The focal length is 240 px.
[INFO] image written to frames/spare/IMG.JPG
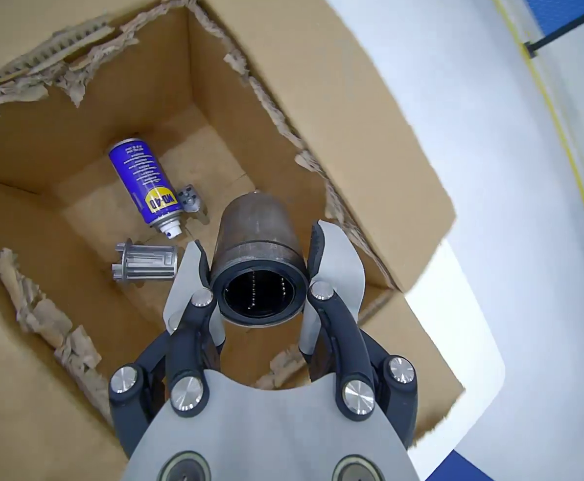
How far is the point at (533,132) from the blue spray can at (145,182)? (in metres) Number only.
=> 2.4
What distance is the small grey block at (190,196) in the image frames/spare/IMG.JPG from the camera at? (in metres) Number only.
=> 0.3
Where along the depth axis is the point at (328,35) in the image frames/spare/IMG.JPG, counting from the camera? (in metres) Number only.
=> 0.2
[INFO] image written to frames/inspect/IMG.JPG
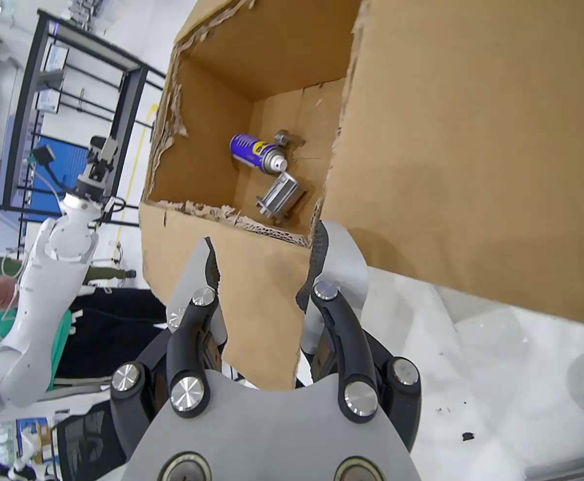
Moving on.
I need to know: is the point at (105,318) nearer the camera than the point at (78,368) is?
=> nope
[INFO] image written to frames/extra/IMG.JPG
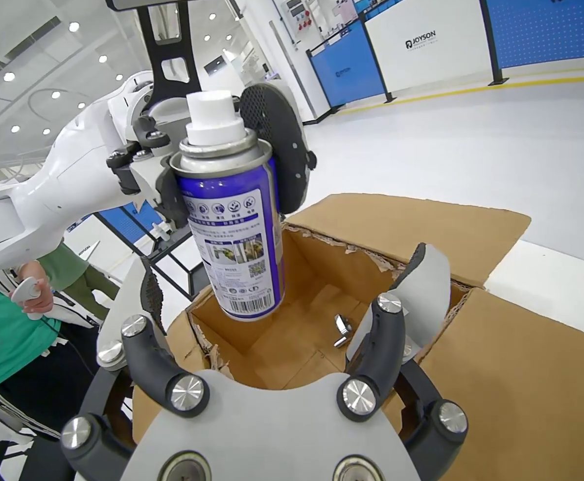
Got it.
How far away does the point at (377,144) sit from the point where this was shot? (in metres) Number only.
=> 2.4
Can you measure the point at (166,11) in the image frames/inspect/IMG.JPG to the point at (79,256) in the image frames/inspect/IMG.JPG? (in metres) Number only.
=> 3.8
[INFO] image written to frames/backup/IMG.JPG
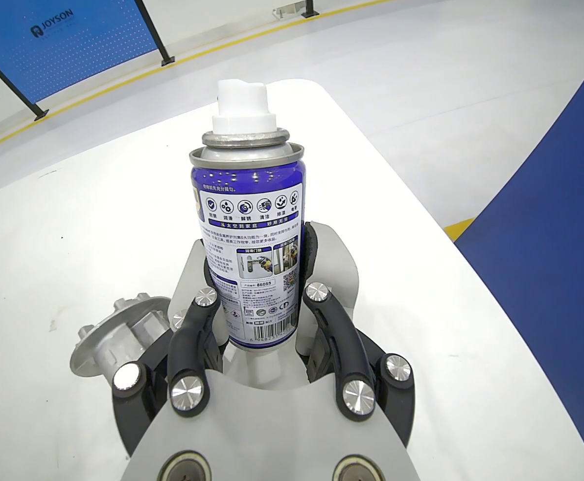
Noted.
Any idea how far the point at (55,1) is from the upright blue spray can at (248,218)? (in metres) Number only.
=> 2.9
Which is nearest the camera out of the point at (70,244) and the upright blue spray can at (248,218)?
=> upright blue spray can at (248,218)
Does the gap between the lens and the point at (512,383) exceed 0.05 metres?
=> yep
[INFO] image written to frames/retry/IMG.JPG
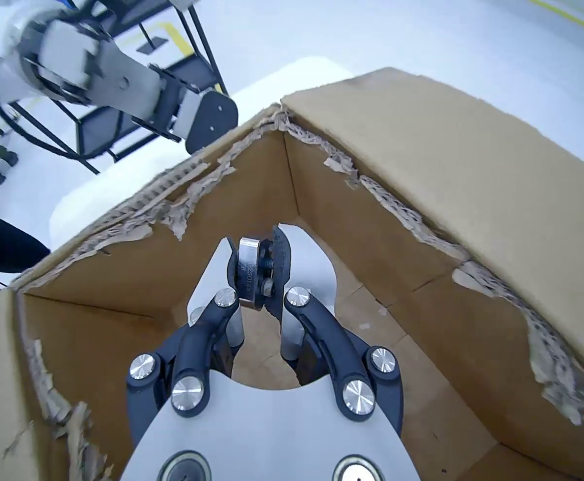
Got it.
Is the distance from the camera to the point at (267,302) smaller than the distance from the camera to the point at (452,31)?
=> yep
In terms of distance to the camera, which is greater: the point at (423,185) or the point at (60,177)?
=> point at (60,177)
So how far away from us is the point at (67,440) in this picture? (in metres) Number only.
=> 0.1
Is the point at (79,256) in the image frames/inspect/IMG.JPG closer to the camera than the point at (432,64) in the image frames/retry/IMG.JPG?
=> yep
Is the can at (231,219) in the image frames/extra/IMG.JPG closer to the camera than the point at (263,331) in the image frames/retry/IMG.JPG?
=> yep
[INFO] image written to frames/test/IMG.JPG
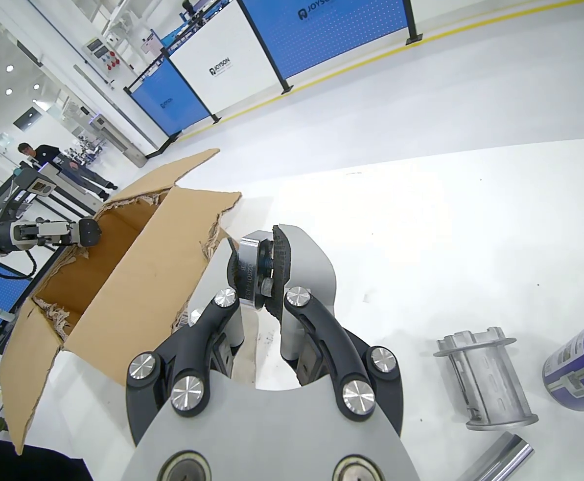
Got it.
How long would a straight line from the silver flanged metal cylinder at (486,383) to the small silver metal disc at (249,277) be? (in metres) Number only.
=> 0.2
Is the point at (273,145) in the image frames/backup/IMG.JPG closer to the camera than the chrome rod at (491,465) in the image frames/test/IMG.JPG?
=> yep
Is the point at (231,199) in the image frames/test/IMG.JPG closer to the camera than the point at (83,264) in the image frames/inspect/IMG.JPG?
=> yep
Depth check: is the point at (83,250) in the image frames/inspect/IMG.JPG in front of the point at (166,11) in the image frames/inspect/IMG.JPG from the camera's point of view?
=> yep
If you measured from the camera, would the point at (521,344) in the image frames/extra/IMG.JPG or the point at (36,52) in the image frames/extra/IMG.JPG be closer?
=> point at (521,344) in the image frames/extra/IMG.JPG
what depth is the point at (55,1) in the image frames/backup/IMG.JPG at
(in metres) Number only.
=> 1.4
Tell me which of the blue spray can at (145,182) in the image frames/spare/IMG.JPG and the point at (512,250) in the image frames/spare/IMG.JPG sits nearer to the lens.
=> blue spray can at (145,182) in the image frames/spare/IMG.JPG
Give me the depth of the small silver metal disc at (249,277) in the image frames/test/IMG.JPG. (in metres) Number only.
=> 0.1
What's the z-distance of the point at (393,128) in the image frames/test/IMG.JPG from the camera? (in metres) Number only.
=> 1.5
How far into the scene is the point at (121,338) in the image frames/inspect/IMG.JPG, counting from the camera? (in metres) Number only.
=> 0.8
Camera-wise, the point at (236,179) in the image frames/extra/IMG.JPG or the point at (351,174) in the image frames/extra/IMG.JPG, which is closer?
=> point at (236,179) in the image frames/extra/IMG.JPG
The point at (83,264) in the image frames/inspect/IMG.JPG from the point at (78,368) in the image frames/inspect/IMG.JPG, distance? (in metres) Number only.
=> 0.5
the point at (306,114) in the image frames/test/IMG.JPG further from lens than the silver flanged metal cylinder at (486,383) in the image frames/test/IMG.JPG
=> yep
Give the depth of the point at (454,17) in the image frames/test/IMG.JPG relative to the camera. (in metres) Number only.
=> 1.8
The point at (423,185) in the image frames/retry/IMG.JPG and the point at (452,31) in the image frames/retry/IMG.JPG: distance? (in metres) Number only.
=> 2.2
